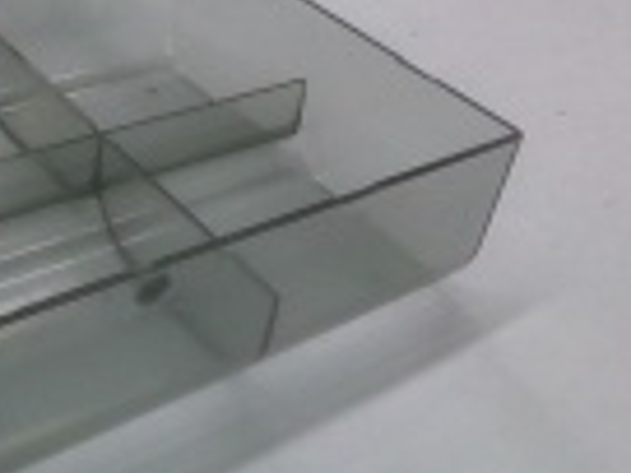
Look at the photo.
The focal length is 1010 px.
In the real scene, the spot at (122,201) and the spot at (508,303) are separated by four inches, point to point.
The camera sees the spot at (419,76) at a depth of nine inches.
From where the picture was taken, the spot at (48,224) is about nine inches away.
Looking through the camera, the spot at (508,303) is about nine inches away.
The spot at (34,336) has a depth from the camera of six inches.
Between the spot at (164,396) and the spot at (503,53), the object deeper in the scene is the spot at (503,53).
